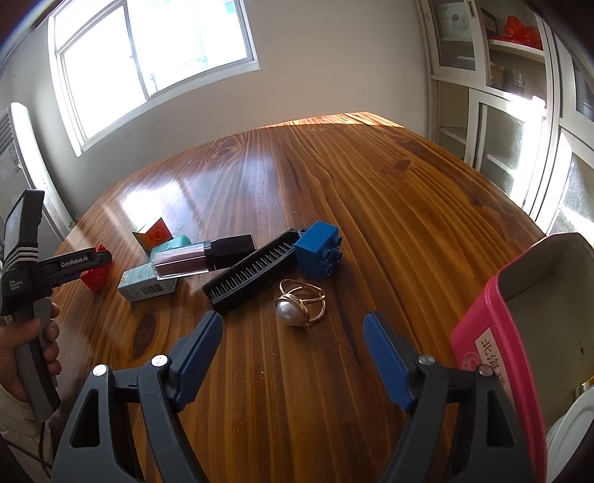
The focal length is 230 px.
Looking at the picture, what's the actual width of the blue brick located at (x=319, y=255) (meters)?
Somewhere near 0.036 m.

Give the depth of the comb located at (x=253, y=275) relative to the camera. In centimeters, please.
17.2 cm.

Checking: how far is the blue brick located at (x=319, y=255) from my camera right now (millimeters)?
I'd estimate 158 mm.

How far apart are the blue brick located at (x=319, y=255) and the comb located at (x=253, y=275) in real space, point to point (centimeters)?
It's about 5.3 cm.

